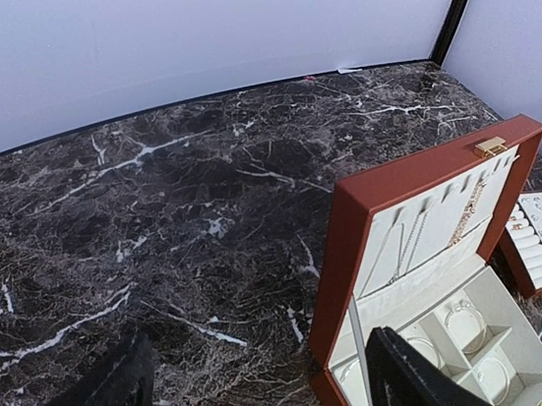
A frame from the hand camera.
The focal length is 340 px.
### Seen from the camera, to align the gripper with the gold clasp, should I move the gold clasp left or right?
left

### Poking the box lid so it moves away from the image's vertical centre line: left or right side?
left

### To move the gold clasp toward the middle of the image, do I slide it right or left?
left

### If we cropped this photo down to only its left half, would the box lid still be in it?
no

